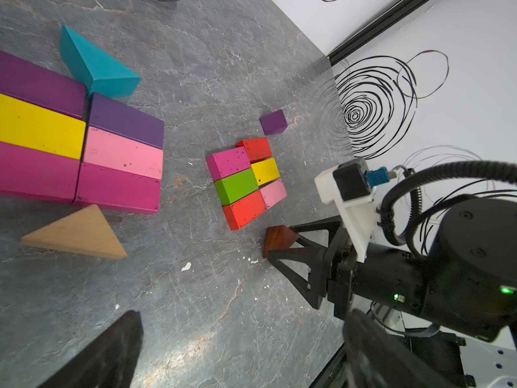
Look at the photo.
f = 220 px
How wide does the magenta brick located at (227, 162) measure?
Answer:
~1.1 inches.
